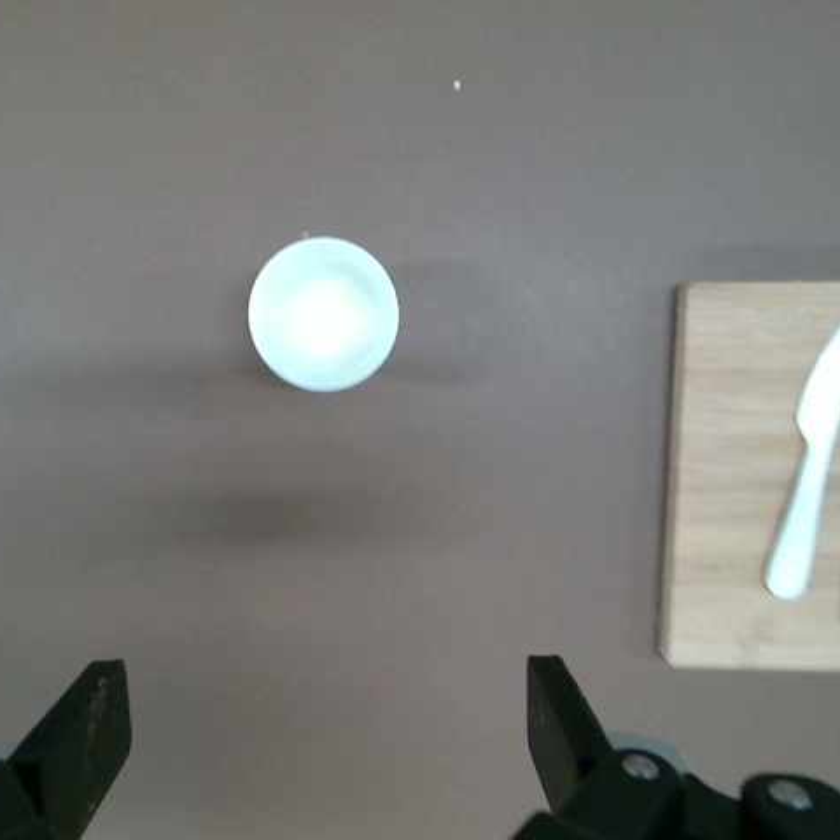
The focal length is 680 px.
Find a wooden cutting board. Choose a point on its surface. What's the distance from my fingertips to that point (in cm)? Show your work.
Where the fingertips would meet: at (327, 669), depth ≈ 16.4 cm
Wooden cutting board: at (734, 525), depth ≈ 40.9 cm
Ahead = object depth - fingertip depth = 40.9 - 16.4 = 24.5 cm
Right of the fingertips ≈ 23.1 cm
Down from the fingertips ≈ 0.3 cm
Total distance = sqrt(ahead^2 + right^2 + down^2) = sqrt(24.5^2 + 23.1^2 + 0.3^2) = 33.7 cm
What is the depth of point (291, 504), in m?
0.437
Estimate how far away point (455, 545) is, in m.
0.434
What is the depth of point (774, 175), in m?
0.399
